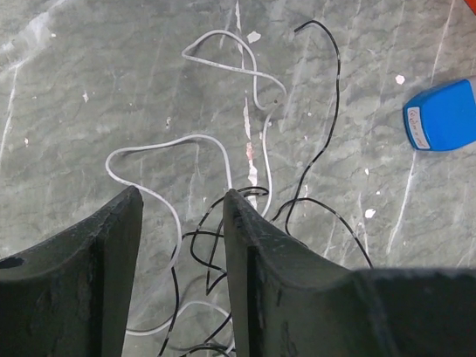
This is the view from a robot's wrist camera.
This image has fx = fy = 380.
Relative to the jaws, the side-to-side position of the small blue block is 6.7 inches right.
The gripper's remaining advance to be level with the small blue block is 3.7 inches.
